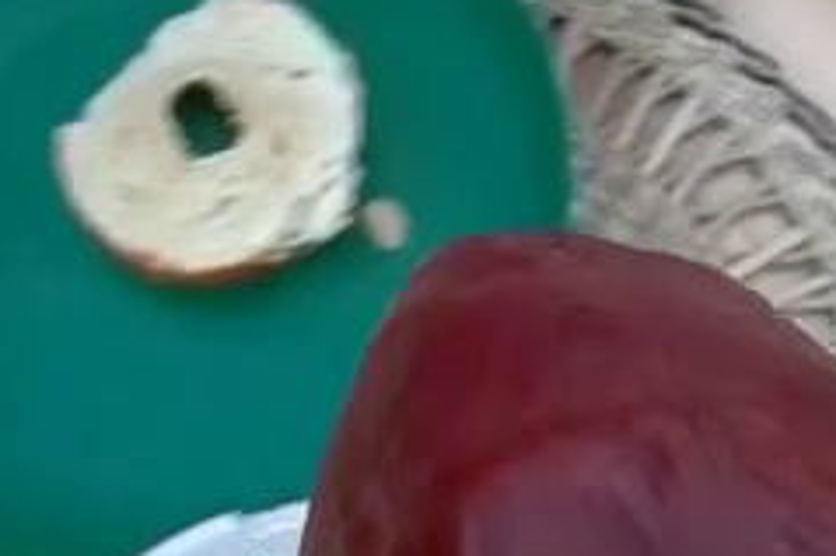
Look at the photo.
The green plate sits 36.2 cm from the camera.
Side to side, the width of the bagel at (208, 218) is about 9.9 cm.
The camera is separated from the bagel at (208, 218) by 34.9 cm.
